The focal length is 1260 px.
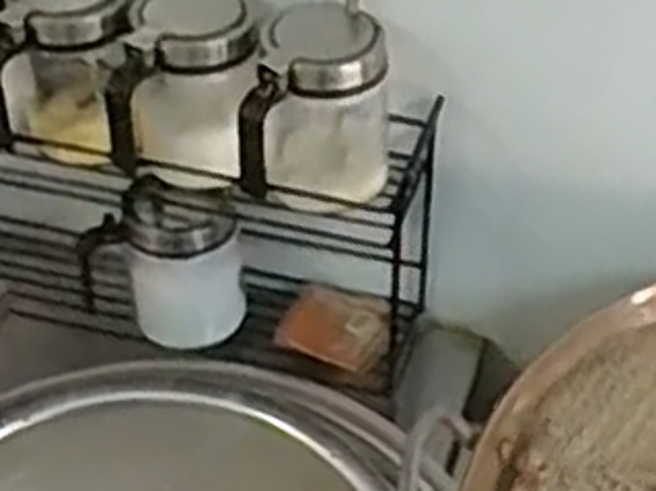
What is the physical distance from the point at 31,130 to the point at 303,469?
0.280m

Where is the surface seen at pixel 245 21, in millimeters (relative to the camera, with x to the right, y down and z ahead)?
(-47, -129, 759)

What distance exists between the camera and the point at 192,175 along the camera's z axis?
2.666ft

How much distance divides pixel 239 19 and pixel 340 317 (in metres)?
0.229

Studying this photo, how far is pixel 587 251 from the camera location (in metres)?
0.927

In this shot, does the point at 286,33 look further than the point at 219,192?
No

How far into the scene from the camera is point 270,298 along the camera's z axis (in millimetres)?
921

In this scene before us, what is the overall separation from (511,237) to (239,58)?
261mm

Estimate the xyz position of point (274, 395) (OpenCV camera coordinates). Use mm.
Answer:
(-31, 87, 730)

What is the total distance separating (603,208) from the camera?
926 mm

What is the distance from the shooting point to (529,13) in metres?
1.012

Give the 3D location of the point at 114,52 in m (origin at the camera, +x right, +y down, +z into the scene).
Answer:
(-0.124, -0.112, 0.772)

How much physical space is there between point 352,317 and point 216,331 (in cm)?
9.4

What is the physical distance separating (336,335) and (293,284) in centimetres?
6.8

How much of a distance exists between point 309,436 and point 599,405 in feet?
0.530

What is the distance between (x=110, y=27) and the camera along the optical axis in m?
0.769

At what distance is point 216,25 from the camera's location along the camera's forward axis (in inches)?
29.69

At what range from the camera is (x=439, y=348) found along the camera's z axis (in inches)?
35.64

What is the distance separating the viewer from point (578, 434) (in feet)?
2.108
